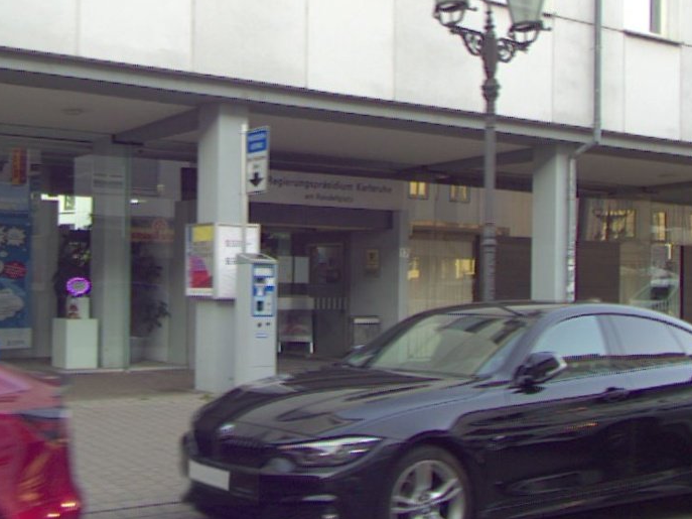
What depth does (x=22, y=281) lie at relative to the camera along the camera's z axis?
49.2 ft

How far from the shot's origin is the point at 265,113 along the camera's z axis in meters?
13.6

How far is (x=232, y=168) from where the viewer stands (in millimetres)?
12343

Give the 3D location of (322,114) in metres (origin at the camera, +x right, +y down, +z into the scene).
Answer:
(-0.36, -1.93, 13.97)

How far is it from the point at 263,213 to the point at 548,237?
4461mm

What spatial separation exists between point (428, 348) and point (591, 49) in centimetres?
966

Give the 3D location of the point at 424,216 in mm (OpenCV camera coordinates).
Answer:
(1353, -756, 18682)

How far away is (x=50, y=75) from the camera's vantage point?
10.8 metres

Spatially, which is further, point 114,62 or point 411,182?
point 411,182

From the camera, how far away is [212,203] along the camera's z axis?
1219 cm

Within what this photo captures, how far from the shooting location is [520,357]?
635cm

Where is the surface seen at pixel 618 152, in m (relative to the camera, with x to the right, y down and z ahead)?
(4.60, -1.78, 18.55)

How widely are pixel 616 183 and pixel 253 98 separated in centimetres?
1241

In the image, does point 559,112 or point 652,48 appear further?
point 652,48

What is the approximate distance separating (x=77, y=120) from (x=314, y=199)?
4430 mm

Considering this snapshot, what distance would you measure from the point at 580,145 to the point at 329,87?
6.11 m

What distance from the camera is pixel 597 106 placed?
16543mm

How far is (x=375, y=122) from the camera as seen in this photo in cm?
1461

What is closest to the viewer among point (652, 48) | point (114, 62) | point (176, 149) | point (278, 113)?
point (114, 62)

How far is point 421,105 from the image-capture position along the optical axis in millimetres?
14151

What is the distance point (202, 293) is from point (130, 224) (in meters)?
3.75

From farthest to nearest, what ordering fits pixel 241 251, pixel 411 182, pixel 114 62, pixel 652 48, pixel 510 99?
pixel 411 182
pixel 652 48
pixel 510 99
pixel 241 251
pixel 114 62
